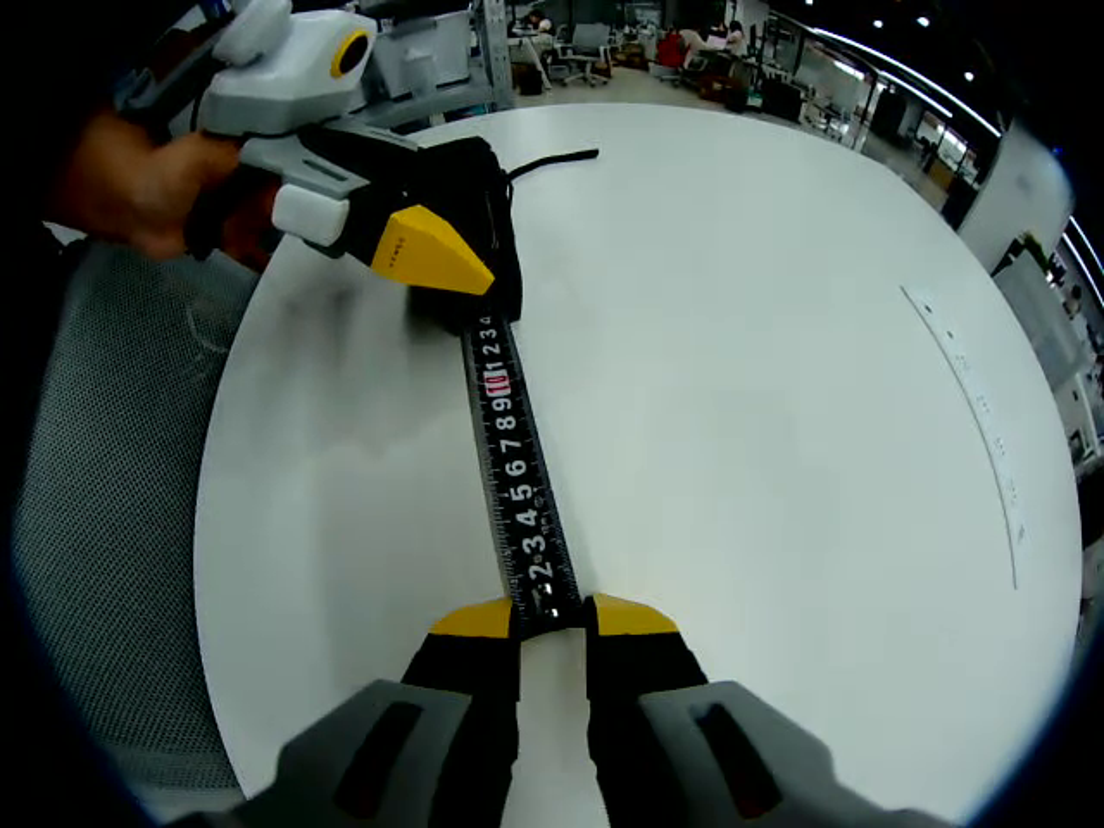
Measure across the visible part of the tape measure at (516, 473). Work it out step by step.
True span ≈ 2.3 cm
Edges: (483, 482), (545, 467)
Apparent span = √((545 - 483)² + (482 - 467)²) = 64 px
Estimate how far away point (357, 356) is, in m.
0.179
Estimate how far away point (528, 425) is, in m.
0.141
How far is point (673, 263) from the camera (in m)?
0.199
